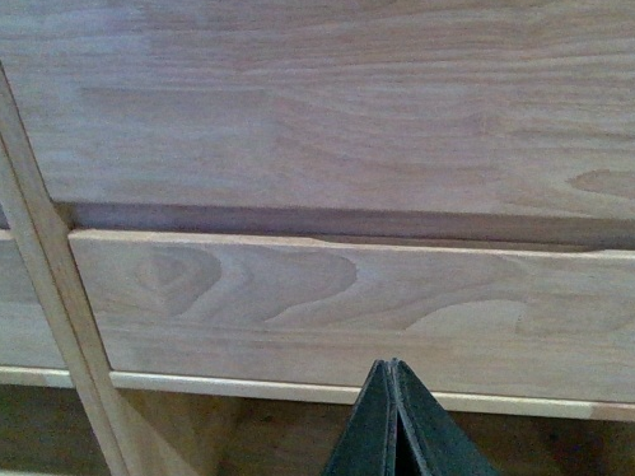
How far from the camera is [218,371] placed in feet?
1.493

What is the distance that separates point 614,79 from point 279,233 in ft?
0.775

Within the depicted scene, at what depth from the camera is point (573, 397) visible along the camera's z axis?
1.347 ft

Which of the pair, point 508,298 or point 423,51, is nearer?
point 423,51

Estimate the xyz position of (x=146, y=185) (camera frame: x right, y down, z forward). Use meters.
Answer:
(-0.119, -0.037, 0.364)

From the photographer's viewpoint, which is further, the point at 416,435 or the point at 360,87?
the point at 360,87

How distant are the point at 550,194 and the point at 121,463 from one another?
503mm

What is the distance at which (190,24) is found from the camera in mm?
301

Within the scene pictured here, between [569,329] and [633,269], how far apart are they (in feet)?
0.213

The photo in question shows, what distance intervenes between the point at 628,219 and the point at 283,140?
238 millimetres

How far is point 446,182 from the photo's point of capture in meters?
0.330

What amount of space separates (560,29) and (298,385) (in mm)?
336

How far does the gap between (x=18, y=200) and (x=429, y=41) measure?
1.013 ft

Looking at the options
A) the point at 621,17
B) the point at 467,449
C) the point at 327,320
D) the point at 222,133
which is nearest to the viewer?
the point at 467,449

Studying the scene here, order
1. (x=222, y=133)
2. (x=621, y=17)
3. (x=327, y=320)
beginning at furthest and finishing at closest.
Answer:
(x=327, y=320)
(x=222, y=133)
(x=621, y=17)

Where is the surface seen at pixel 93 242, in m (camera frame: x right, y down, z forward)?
(-0.172, 0.004, 0.399)

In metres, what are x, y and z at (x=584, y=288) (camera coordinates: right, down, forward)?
(0.194, 0.036, 0.355)

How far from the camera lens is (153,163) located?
354 millimetres

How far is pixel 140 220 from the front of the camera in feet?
1.290

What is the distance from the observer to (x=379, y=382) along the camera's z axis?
8.7 centimetres

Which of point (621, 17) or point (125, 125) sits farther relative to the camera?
point (125, 125)

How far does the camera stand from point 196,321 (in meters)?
0.426

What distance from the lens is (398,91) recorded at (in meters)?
0.303
